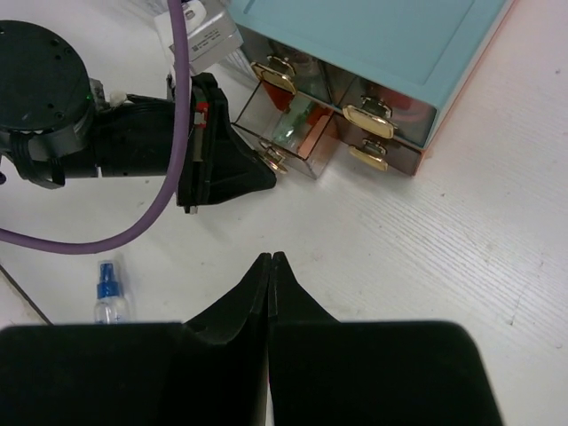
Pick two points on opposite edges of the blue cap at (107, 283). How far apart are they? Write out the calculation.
Actual size ≈ 3.8 cm
Opposite edges: (105, 262), (109, 296)
Size in pixels = √((109 - 105)² + (296 - 262)²) = 34 px
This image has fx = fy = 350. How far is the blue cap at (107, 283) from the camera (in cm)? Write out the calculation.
Distance = focal length · actual size / size in pixels = 350 · 3.8 / 34 = 39.1 cm
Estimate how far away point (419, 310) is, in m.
0.314
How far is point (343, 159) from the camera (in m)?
0.357
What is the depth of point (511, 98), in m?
0.327
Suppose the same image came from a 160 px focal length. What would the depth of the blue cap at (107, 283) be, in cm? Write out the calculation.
Distance = focal length · actual size / size in pixels = 160 · 3.8 / 34 = 17.9 cm
